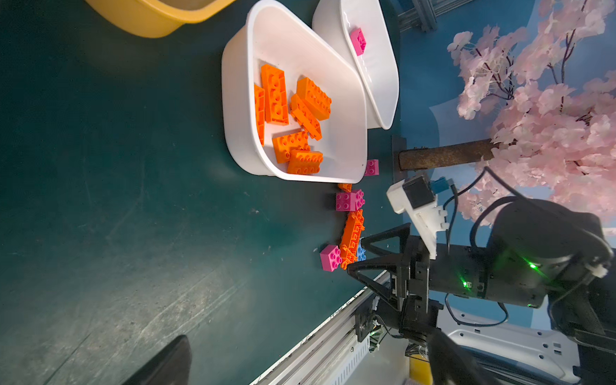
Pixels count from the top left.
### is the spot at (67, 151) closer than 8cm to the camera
Nope.

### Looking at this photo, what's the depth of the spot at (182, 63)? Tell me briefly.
22.8cm or so.

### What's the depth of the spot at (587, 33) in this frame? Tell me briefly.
Close to 42.5cm.

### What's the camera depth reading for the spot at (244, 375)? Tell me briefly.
The camera is 26.9cm from the spot at (244, 375).

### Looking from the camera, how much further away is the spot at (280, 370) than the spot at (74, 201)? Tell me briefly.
14.6cm, approximately.

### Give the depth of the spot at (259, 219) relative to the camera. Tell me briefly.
29.4cm.

